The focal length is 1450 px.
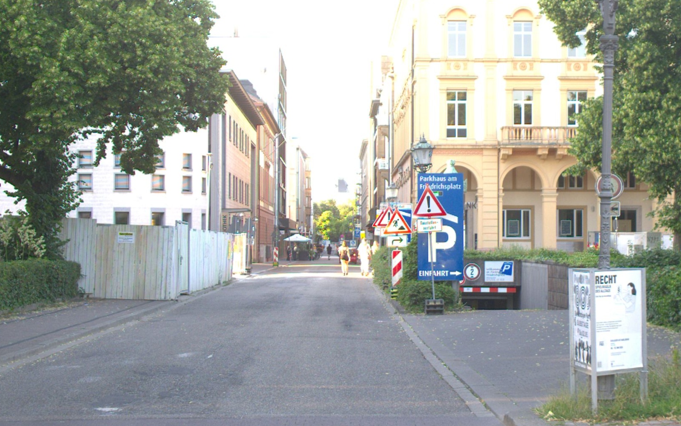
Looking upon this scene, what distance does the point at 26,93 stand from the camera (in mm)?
39498

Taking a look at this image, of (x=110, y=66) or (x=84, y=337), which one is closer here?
(x=84, y=337)

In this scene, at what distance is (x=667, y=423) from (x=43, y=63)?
77.2ft

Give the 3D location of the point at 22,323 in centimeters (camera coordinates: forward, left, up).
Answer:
(2791, 609, -210)

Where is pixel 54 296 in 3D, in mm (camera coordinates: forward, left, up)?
(34118, 6692, -1953)

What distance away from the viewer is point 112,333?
27.2m

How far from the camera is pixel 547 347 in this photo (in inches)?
914

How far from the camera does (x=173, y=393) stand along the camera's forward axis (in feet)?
52.9

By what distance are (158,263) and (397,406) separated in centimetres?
2524

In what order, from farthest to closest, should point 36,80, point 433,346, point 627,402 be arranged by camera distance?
point 36,80 > point 433,346 > point 627,402

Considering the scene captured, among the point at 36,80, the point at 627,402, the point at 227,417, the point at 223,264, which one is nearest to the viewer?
the point at 627,402

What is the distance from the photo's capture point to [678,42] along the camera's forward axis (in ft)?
154

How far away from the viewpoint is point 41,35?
33.0m

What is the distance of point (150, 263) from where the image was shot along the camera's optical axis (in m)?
39.4

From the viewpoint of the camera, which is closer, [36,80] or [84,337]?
[84,337]

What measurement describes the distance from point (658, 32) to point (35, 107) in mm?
20234

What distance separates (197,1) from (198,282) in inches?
371

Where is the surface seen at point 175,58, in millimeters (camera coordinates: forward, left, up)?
(34062, 3867, 3584)

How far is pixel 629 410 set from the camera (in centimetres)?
1238

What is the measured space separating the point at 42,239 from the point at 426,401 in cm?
2354

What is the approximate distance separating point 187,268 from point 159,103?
23.3 ft

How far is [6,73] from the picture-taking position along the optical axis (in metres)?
34.6

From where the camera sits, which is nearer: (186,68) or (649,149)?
(186,68)
